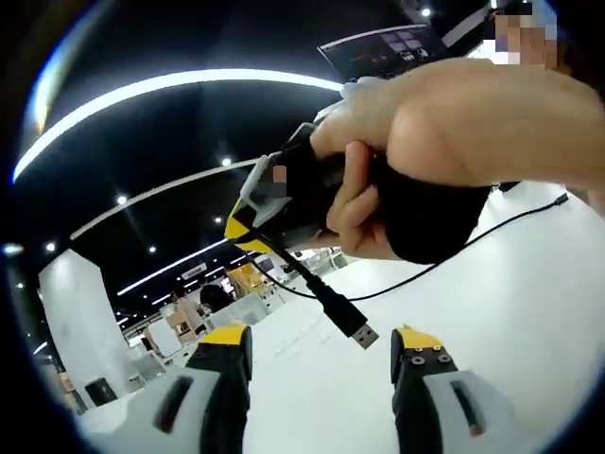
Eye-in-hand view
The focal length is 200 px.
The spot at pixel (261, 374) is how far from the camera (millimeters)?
306 mm from the camera.
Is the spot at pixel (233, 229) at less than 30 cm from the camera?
Yes.
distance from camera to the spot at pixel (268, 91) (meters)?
Roughly 2.079 m.
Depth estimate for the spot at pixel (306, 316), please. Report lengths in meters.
0.569 m, roughly.
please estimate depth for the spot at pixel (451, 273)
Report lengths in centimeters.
About 26.4 cm from the camera.
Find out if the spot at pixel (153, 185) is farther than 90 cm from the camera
Yes.
